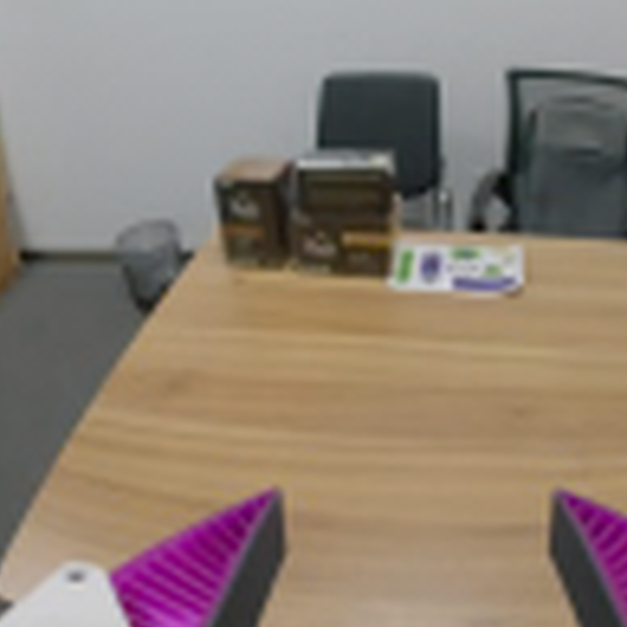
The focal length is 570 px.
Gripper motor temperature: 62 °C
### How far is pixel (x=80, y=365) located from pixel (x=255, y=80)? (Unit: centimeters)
115.9

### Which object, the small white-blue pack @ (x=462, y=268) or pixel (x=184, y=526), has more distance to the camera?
small white-blue pack @ (x=462, y=268)

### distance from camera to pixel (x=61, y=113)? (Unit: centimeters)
209.1

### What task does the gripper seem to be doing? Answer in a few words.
Approaching items on a table

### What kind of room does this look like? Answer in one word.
Office

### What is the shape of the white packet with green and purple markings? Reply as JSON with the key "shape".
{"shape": "rectangular"}

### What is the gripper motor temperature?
The gripper motor temperature is 62 °C.

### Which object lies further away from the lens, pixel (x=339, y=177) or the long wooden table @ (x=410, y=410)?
pixel (x=339, y=177)

